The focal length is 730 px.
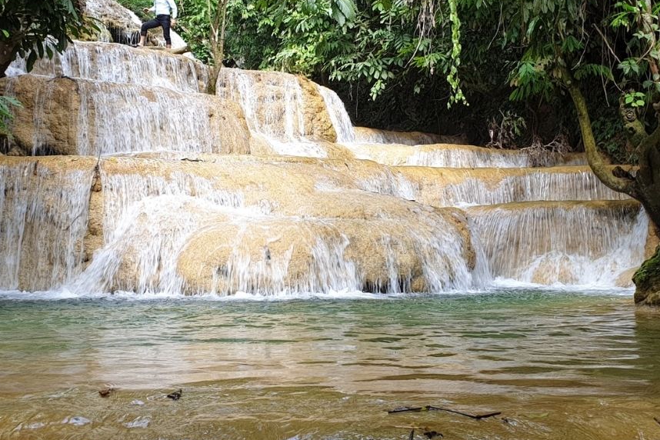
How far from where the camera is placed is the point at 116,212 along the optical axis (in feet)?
29.0

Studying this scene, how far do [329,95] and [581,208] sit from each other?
795 centimetres

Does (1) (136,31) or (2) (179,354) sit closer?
(2) (179,354)

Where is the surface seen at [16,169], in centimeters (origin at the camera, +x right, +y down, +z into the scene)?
(-386, -62, 889)

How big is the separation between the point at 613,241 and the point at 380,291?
4.06 meters

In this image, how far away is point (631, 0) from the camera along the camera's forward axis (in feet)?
32.1

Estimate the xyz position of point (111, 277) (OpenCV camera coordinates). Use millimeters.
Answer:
(-2448, 640, 8165)

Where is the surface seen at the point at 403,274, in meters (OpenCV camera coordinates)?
(0.82, 0.61, 8.33)

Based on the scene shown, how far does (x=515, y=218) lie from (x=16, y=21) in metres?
6.90

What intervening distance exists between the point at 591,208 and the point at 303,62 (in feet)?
33.7

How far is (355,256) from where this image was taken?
8198 mm

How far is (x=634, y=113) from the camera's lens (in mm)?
10344

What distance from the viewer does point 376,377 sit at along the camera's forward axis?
3.12 m

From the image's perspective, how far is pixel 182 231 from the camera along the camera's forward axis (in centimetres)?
825

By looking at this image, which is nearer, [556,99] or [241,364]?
[241,364]

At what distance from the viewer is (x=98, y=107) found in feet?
38.9

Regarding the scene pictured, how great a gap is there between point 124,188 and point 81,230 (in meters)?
0.72

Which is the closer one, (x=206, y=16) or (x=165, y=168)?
(x=165, y=168)

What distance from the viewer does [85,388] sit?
282 centimetres

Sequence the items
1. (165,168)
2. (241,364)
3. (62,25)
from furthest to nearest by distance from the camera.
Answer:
1. (165,168)
2. (62,25)
3. (241,364)

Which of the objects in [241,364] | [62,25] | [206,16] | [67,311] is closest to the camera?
[241,364]

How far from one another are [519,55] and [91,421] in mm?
16281

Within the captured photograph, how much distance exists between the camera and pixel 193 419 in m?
2.28
